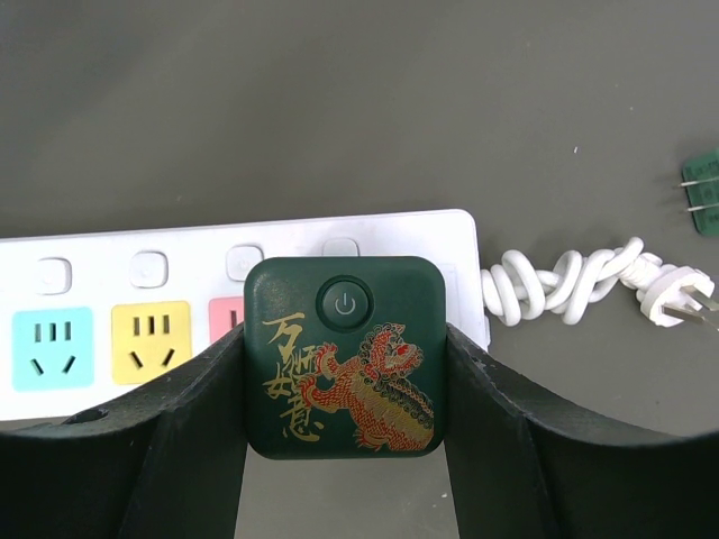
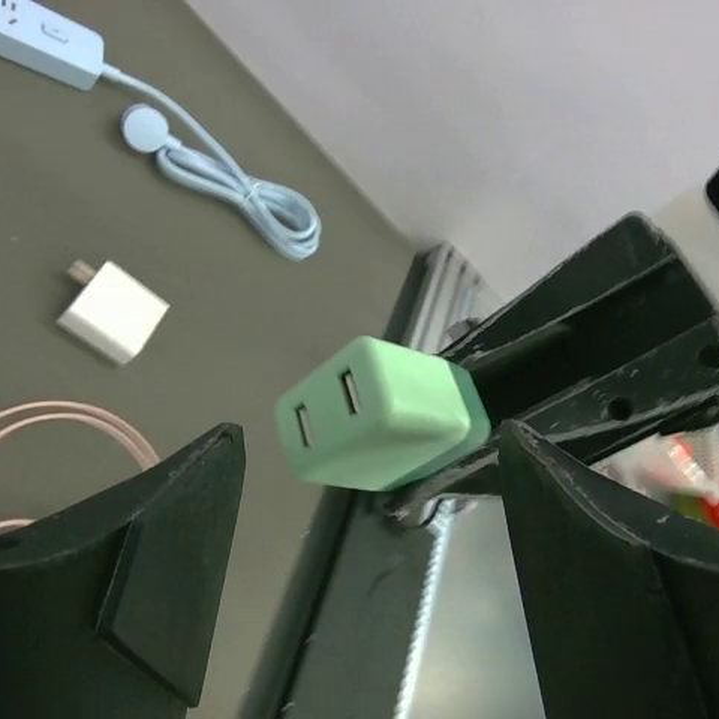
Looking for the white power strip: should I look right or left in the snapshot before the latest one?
left
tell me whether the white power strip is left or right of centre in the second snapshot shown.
left
